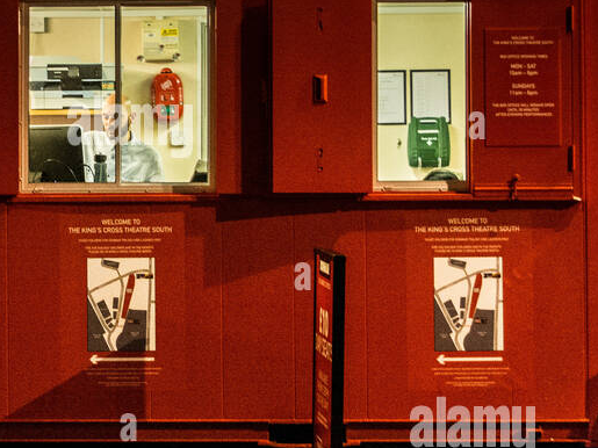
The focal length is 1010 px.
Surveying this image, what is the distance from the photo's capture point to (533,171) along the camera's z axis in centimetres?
679

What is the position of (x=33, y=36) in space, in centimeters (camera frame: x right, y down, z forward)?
(-181, -129, 670)

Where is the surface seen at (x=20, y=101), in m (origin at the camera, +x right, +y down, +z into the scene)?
(-1.79, -0.79, 6.31)

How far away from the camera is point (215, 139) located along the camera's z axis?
646 centimetres

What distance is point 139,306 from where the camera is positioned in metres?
6.46

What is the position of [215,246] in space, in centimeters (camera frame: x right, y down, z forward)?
(-54, 15, 652)

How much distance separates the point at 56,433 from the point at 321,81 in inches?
110

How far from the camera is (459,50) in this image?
740 cm

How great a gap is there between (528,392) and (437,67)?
7.67 ft

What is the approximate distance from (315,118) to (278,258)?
36.5 inches

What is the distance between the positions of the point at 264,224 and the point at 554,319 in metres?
1.96

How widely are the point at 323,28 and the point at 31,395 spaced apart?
2.98m

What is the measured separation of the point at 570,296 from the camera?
689cm

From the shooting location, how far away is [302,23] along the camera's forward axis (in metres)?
6.36

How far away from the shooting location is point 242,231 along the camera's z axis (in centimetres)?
654

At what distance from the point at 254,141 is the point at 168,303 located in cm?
118

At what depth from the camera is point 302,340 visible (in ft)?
21.7

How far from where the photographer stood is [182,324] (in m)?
6.50
